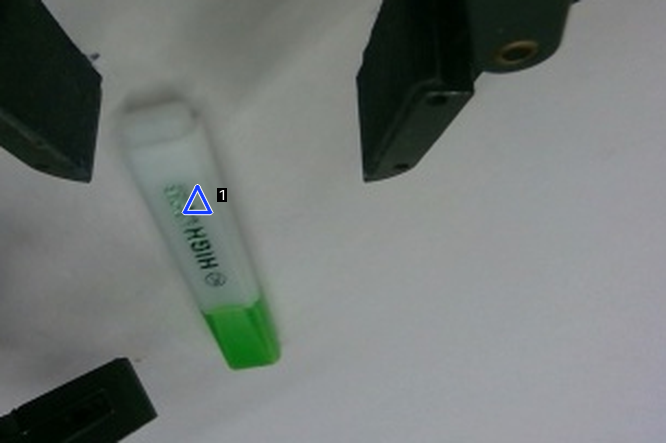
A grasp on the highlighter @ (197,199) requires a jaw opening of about 2.5 centimetres.
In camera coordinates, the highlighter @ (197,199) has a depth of 15.5 centimetres.
